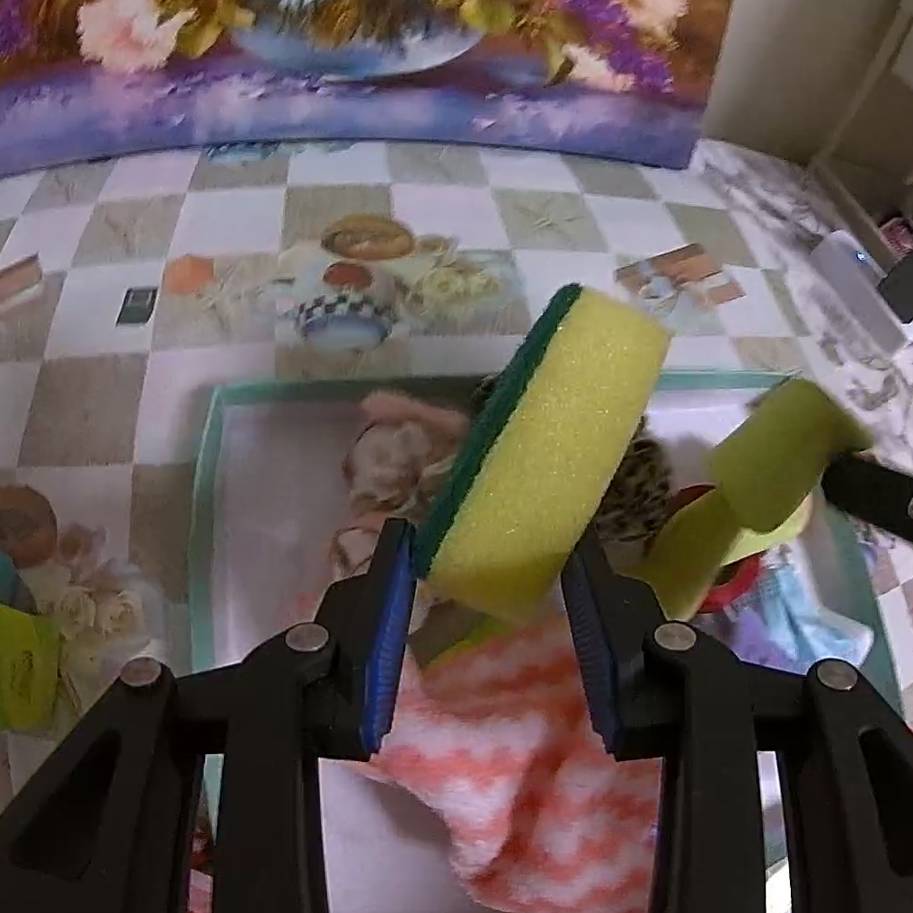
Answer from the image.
The yellow sponge at 542,451 lies at roughly eleven centimetres from the camera.
Taking its longest dimension, the yellow sponge at 542,451 measures about seven centimetres.
Width-wise, the yellow sponge at 542,451 comes in at three centimetres.
